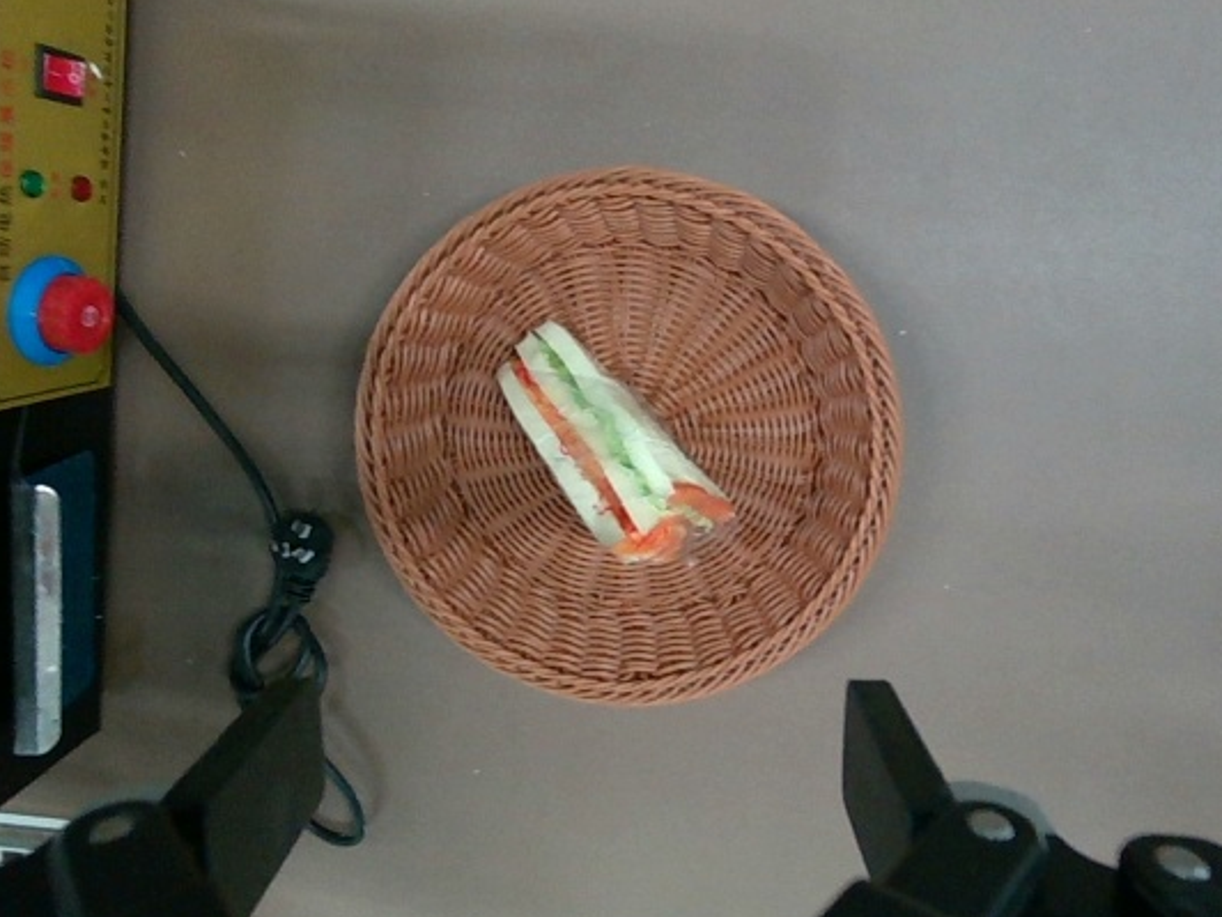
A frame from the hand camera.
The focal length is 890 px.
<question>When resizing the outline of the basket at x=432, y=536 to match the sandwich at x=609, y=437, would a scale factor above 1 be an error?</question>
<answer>yes</answer>
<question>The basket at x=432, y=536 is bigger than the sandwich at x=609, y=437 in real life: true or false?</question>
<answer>true</answer>
